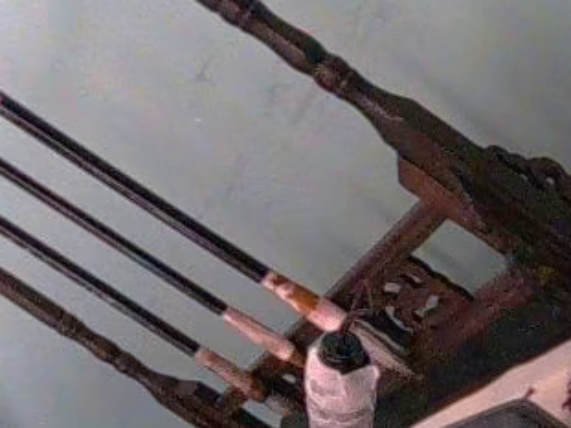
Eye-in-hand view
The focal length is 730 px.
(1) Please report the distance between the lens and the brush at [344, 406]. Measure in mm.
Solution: Approximately 145 millimetres.
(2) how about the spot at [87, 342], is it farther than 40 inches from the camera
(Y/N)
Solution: N.
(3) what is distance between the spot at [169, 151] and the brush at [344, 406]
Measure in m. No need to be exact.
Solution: Approximately 0.36 metres.
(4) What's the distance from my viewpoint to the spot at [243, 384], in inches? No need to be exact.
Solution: Approximately 15 inches.
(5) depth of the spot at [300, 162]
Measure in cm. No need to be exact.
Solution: Approximately 45 centimetres.
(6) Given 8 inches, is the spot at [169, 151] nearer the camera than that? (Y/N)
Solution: N.
